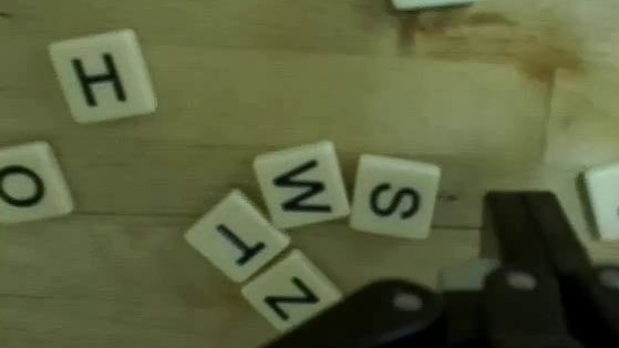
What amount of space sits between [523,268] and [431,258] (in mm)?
70

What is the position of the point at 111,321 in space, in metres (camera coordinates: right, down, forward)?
(-0.051, 0.038, 0.217)

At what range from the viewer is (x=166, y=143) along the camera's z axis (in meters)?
0.191

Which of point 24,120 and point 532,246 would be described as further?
point 24,120

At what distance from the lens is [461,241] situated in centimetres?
19.5

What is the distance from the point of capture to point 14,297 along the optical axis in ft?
0.708

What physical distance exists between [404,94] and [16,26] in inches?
3.38

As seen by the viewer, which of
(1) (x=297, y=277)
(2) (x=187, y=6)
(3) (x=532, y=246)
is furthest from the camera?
(1) (x=297, y=277)

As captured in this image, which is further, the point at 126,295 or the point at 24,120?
the point at 126,295

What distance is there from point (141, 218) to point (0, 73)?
0.046m

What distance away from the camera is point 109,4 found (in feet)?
0.580

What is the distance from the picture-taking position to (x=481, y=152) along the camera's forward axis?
7.23 inches

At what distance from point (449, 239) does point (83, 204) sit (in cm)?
8.9

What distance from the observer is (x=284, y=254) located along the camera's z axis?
7.93 inches

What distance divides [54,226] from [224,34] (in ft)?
0.220

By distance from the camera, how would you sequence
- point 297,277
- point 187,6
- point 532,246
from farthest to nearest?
1. point 297,277
2. point 187,6
3. point 532,246

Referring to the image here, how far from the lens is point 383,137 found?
0.184 meters

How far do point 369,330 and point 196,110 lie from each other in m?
0.089

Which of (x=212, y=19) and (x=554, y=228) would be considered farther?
(x=212, y=19)

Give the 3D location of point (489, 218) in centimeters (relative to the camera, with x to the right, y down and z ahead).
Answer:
(3.5, 0.9, 15.4)

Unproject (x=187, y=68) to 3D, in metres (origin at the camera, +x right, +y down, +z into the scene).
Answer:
(-0.027, -0.023, 0.182)

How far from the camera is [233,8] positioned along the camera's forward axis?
0.571 ft

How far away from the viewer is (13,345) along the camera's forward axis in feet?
0.733
